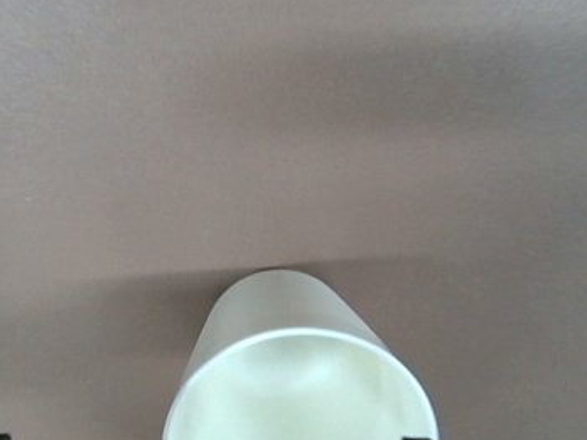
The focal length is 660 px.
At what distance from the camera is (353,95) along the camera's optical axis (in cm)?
24.3

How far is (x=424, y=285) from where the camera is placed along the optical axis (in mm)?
264

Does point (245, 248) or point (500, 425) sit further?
point (500, 425)

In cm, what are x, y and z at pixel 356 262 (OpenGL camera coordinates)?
(2.4, -1.7, -25.9)

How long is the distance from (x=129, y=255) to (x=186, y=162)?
0.043 m

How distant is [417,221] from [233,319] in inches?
3.64

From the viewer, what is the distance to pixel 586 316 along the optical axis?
0.900ft

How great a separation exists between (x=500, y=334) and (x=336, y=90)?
12.1cm

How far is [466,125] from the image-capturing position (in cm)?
25.0

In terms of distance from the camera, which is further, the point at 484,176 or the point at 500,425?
the point at 500,425

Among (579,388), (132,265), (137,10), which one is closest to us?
(137,10)

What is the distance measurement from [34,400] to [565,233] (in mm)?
224

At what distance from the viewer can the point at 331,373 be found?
10.15 inches

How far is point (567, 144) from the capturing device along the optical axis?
0.256 m

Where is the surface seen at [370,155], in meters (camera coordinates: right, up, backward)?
(0.028, 0.024, -0.249)

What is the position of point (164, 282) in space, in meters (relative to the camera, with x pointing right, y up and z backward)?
(-0.051, -0.024, -0.253)

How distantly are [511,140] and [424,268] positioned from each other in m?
0.059

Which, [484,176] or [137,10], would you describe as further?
[484,176]

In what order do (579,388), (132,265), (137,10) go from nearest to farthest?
(137,10)
(132,265)
(579,388)

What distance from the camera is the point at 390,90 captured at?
244 millimetres

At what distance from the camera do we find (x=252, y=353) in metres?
0.260

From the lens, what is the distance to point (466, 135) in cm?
25.1

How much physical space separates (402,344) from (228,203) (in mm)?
92
